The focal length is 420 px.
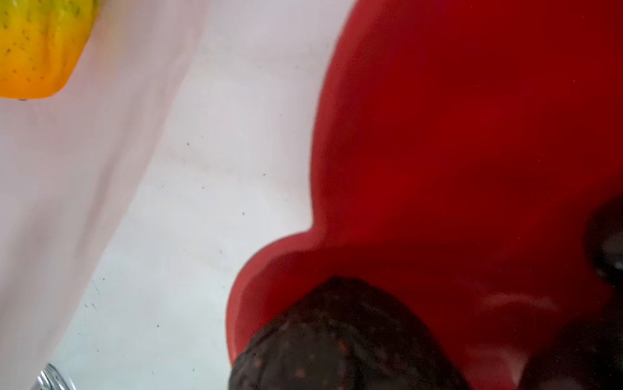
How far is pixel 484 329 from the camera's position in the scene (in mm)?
111

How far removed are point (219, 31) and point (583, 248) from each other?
12.1 cm

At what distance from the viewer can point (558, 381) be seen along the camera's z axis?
0.072m

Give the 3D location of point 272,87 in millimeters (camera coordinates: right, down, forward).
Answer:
(-11, -32, 135)

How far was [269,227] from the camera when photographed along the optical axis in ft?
0.541

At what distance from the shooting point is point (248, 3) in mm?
128

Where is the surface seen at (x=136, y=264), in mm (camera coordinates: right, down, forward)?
(-96, 36, 252)

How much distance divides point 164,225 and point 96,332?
0.180 meters

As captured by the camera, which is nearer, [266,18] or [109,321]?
[266,18]

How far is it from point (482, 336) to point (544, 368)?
37 millimetres

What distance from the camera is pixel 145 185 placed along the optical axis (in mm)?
209

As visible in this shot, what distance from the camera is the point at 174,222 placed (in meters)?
0.207

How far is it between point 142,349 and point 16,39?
21.4 cm

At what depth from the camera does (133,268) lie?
25.7 cm

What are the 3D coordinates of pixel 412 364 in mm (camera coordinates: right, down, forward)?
(20, 31, 80)

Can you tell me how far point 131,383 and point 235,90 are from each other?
0.285 metres

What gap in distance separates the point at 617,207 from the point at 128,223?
22.3 centimetres

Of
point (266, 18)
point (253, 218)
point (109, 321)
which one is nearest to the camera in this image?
point (266, 18)

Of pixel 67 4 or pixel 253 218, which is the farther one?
pixel 253 218

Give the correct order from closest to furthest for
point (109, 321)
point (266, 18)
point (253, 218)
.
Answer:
point (266, 18)
point (253, 218)
point (109, 321)

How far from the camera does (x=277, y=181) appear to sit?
152 millimetres

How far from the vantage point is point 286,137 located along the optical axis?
0.459ft

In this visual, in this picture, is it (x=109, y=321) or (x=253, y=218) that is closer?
(x=253, y=218)
